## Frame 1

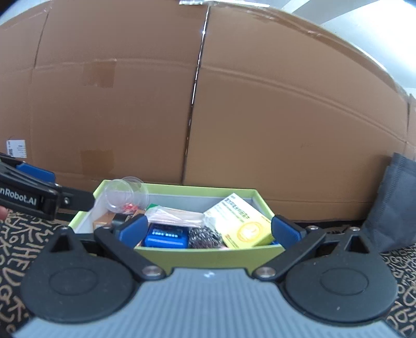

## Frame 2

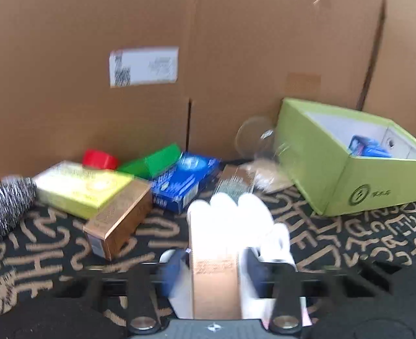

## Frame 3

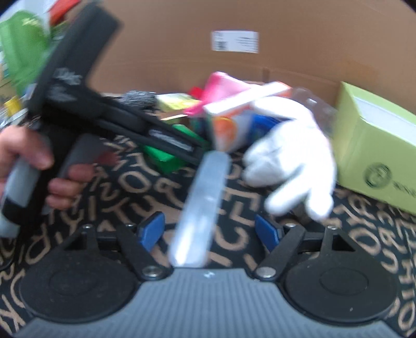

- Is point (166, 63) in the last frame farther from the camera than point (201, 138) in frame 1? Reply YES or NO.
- YES.
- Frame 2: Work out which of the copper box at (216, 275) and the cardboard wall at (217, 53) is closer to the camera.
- The copper box.
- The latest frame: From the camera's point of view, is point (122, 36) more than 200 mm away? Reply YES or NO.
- YES.
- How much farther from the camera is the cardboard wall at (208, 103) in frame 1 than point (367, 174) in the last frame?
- 105 mm.
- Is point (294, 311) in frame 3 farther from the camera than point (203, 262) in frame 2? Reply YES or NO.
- NO.
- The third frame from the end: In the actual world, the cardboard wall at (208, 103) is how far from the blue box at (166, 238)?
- 194 mm.
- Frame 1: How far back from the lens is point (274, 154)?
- 305 mm.
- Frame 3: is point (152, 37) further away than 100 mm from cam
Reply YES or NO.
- YES.
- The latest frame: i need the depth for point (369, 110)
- 231 mm.
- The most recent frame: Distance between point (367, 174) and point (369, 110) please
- 154 mm.
